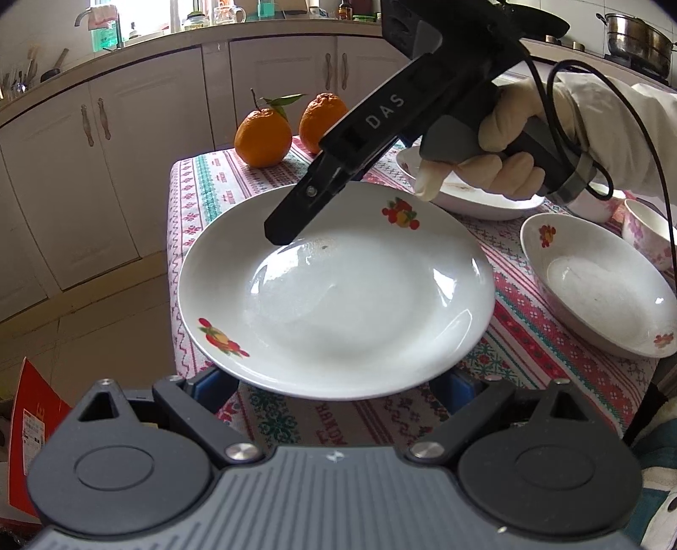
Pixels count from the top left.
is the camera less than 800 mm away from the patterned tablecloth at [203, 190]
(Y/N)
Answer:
Y
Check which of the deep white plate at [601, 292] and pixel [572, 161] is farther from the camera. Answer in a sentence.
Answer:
The deep white plate at [601, 292] is further away.
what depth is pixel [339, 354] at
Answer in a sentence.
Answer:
Its depth is about 157 mm.
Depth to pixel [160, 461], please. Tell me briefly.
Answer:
Somewhere near 51 mm.
